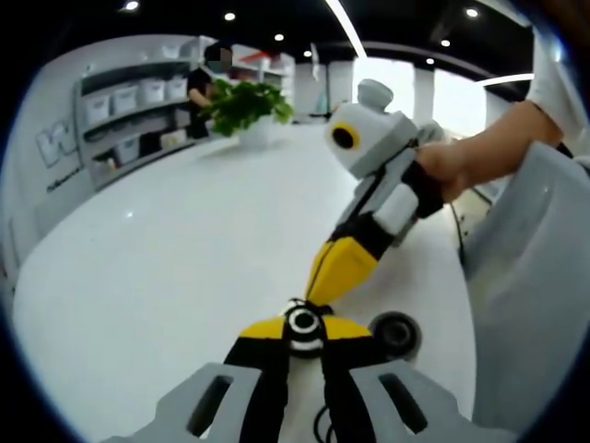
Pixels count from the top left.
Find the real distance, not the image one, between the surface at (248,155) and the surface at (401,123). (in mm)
Around 576 millimetres.
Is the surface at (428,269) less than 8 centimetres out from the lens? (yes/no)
No.
